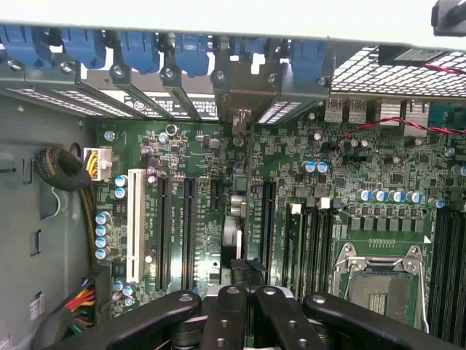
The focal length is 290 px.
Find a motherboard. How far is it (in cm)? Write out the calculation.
Location: (333, 213)
Edge pixels: (97, 210), (435, 226)
Apparent size = √((435 − 97)² + (226 − 210)²) = 338 px
Real size ≈ 27.3 cm
Depth = focal length × real size / apparent size = 290 × 27.3 / 338 = 23.4 cm
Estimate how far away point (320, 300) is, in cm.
10.1
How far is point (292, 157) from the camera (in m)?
0.227
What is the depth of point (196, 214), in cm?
22.8
